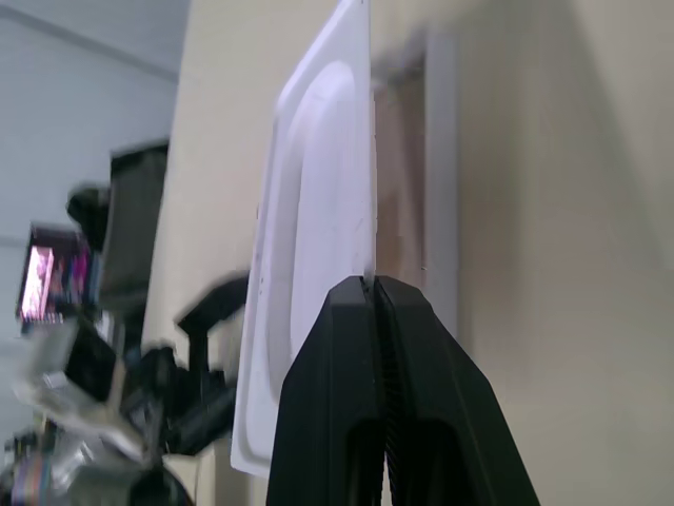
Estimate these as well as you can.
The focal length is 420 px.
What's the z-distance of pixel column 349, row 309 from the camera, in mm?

76 millimeters

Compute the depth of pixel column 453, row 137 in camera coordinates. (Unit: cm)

17.8 centimeters

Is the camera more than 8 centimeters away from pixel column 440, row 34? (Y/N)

Y

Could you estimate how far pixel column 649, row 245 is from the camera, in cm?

11.6 centimeters

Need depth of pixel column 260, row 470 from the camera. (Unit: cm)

14.8 centimeters

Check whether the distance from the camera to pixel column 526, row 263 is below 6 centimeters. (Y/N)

N

